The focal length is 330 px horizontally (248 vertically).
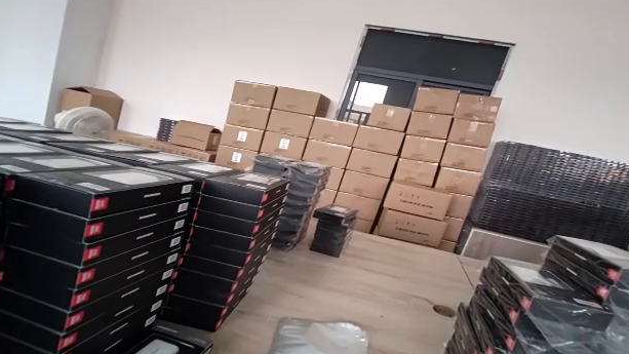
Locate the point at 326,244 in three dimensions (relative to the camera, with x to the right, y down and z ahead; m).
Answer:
(0.040, 0.269, 0.996)

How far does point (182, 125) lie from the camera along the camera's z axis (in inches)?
129.06

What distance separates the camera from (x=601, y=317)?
15.16 inches

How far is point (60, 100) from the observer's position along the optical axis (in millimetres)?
3162

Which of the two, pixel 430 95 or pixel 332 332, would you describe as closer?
pixel 332 332

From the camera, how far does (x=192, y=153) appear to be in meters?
3.087

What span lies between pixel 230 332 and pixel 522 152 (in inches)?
101.21

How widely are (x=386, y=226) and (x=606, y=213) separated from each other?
1654mm

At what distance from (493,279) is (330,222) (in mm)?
535

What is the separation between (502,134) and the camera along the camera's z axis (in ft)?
9.173

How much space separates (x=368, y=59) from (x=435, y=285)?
2.495 meters

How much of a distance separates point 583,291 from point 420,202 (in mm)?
1656

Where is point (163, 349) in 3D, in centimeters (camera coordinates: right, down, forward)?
(-21.1, 32.4, 49.0)

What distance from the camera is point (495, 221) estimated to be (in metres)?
2.274

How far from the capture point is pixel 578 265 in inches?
18.90

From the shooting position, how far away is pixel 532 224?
2321 mm

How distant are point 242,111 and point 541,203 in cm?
247.0

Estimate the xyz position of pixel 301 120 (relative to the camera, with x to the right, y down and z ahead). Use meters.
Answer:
(-0.095, -0.585, 2.542)

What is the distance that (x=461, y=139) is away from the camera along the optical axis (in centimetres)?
227.0
